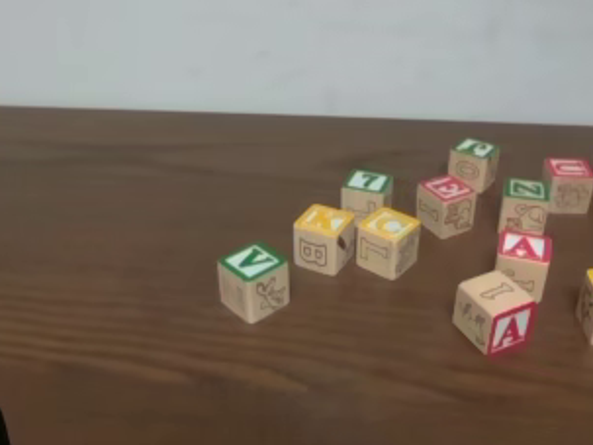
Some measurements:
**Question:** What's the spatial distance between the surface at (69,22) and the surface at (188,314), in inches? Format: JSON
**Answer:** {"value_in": 14.7}

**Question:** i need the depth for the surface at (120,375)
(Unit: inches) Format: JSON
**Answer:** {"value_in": 13.2}

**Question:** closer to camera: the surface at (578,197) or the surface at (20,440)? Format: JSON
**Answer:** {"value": "surface at (20,440)"}

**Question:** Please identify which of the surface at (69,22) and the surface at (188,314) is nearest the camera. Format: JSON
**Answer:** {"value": "surface at (188,314)"}

